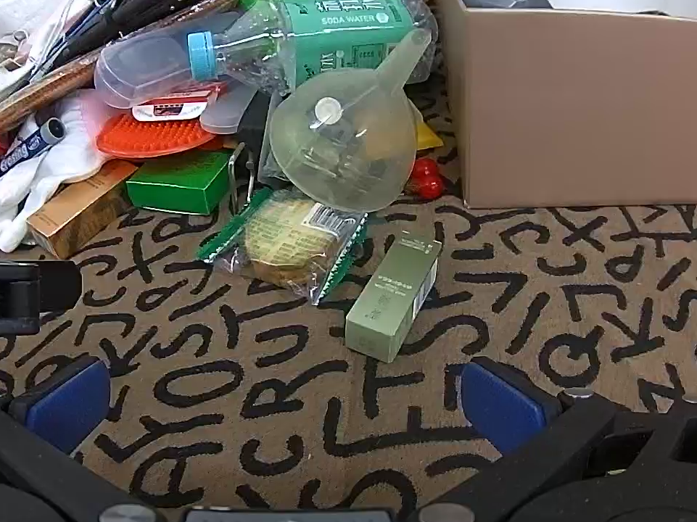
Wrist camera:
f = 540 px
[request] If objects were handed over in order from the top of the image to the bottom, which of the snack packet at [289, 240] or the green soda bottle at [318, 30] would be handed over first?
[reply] the green soda bottle
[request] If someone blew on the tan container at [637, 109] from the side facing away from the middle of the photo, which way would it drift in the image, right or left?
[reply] left
